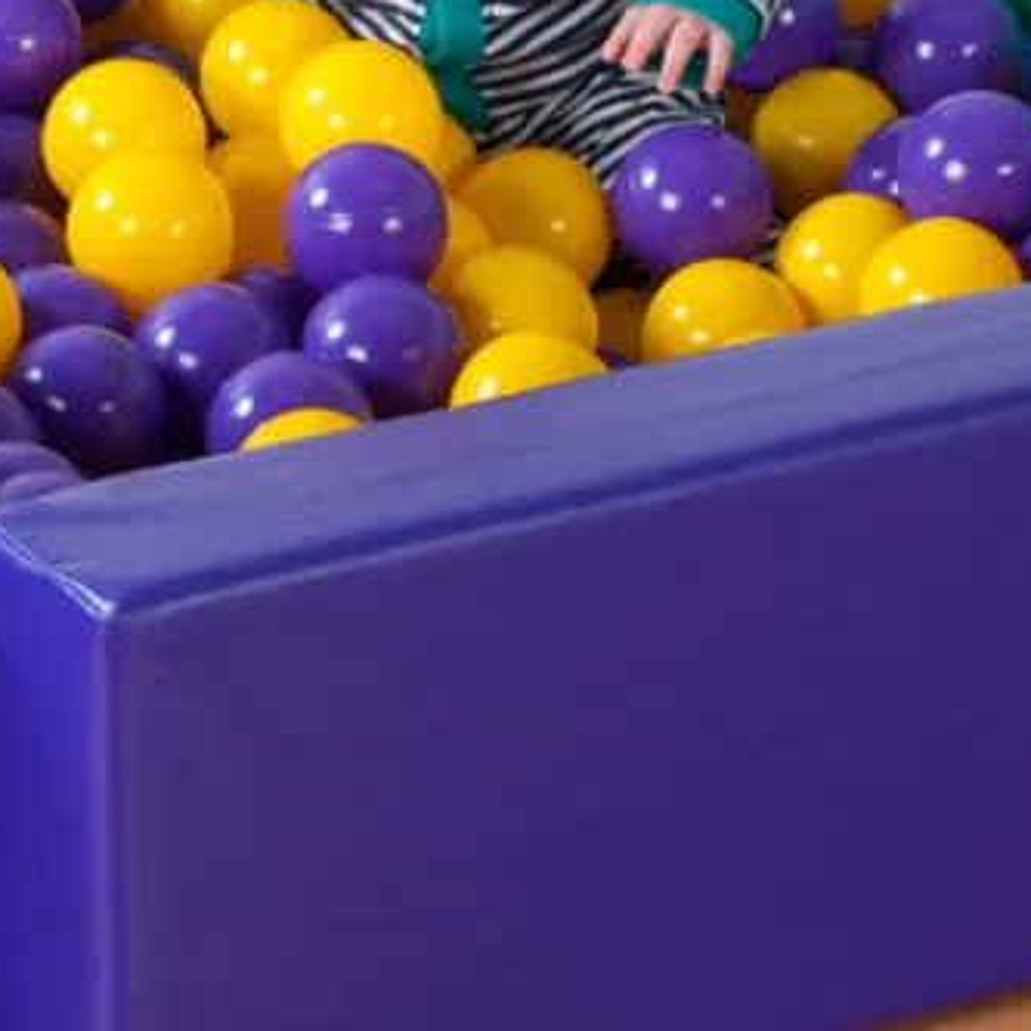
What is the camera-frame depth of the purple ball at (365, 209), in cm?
225.0
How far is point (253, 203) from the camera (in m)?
2.441
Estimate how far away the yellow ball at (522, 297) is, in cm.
228.9
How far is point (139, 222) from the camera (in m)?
2.311
